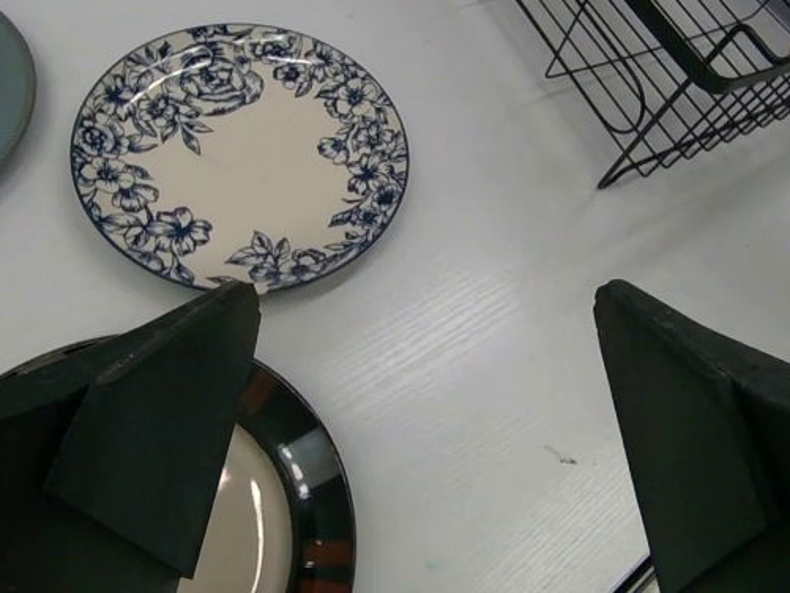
Sliding the rack at (678, 37) over to the flowered plate at (242, 150) would move it in the image in this vertical direction: down.
Since the flowered plate at (242, 150) won't move, the rack at (678, 37) must go to the left in the image to meet it.
